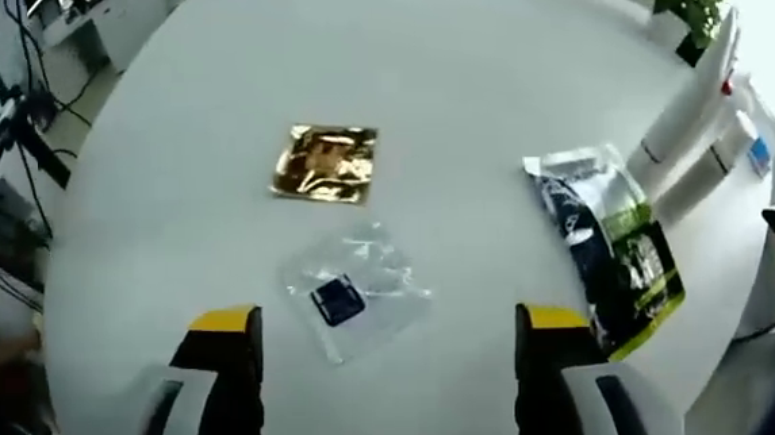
Prompt: Checking: how far is the gold foil packet from my camera right now?
Response: 191 mm.

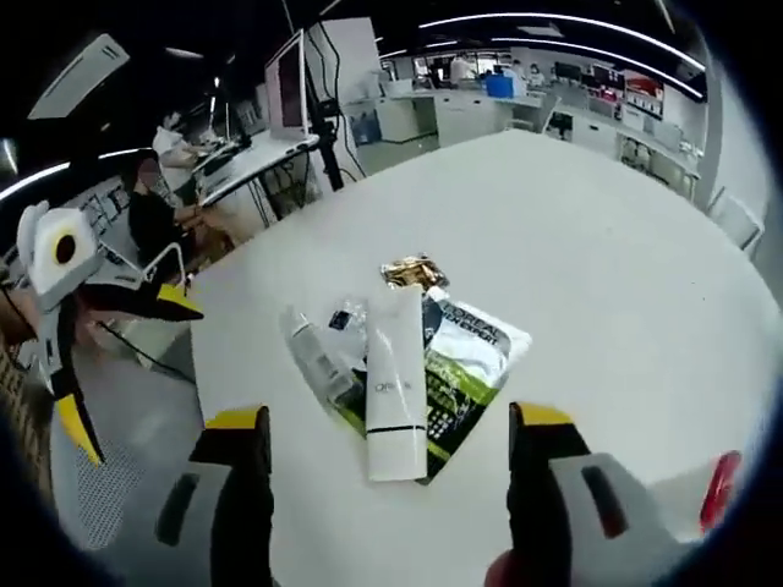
Prompt: Checking: how far is the green sachet from my camera right now?
Response: 212 mm.

